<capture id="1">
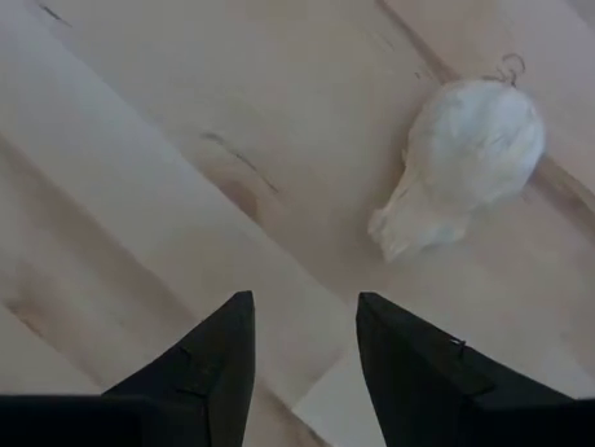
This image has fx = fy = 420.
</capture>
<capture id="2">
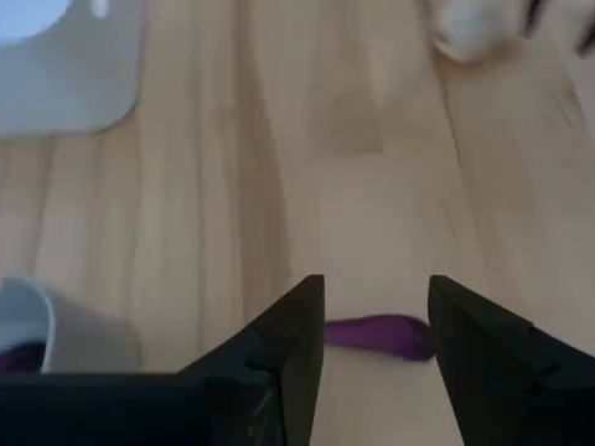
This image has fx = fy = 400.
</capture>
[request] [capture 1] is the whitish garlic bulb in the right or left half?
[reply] right
